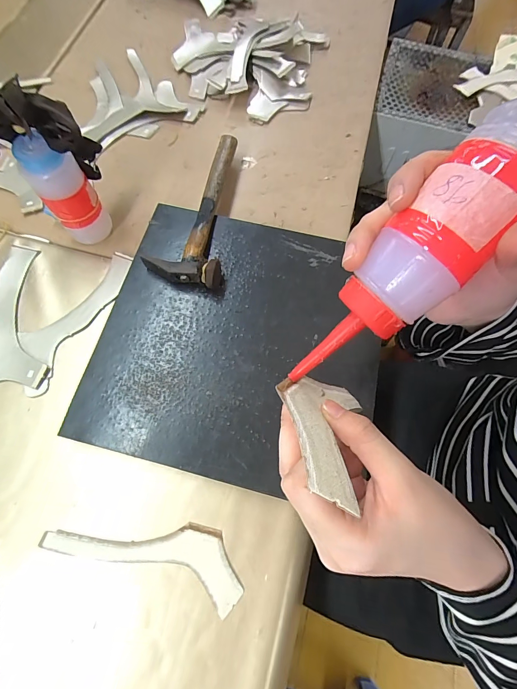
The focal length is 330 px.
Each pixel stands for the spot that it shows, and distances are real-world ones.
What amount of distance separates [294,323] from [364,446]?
210 mm

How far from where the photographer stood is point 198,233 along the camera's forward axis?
1.267ft

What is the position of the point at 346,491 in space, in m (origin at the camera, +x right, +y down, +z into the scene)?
(0.040, 0.066, 0.148)

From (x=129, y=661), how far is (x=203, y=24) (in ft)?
2.925

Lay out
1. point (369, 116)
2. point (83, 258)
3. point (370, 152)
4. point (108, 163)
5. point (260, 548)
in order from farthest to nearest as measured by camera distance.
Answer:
1. point (370, 152)
2. point (369, 116)
3. point (108, 163)
4. point (83, 258)
5. point (260, 548)

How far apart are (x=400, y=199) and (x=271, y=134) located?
434mm

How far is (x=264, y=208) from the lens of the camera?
453 mm

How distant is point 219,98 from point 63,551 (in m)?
0.628

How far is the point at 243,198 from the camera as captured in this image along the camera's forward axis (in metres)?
0.456

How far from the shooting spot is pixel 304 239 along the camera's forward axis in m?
0.407

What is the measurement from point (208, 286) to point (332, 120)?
1.174 feet

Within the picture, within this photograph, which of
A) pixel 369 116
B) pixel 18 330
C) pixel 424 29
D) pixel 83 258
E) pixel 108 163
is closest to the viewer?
pixel 18 330

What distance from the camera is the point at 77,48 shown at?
546 mm

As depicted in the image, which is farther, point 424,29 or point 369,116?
point 424,29

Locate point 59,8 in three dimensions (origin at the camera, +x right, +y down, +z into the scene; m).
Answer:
(-0.365, -0.617, 0.606)

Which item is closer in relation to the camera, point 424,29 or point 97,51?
point 97,51

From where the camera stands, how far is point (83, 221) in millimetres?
393

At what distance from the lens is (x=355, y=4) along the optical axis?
2.022 feet

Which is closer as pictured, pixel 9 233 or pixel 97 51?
pixel 9 233

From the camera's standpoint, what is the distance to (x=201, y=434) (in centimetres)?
32.7

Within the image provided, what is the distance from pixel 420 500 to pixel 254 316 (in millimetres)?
248

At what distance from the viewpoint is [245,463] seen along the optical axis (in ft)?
1.043

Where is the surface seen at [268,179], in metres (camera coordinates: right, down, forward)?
(0.014, -0.235, 0.469)
